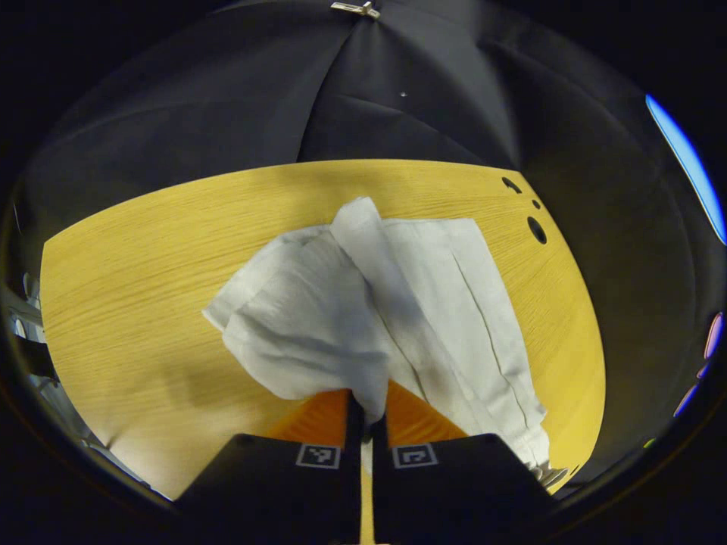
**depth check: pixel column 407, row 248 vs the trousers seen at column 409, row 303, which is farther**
pixel column 407, row 248

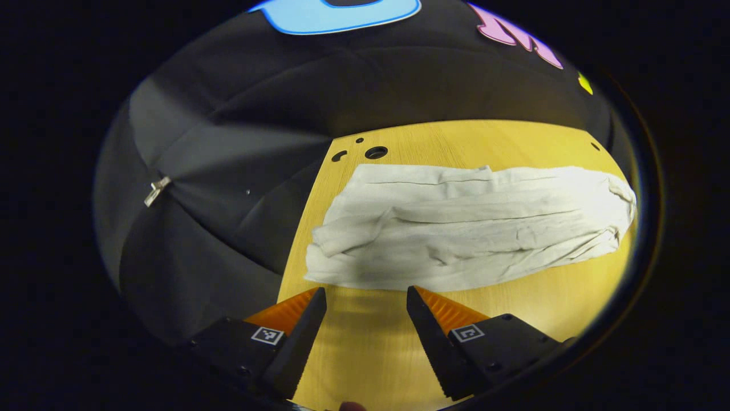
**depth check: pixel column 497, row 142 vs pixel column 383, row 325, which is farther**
pixel column 497, row 142

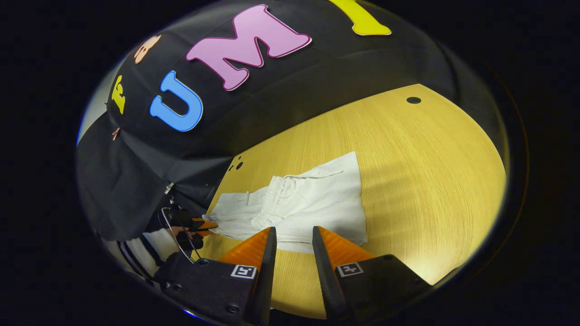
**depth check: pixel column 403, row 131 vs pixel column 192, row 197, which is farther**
pixel column 192, row 197

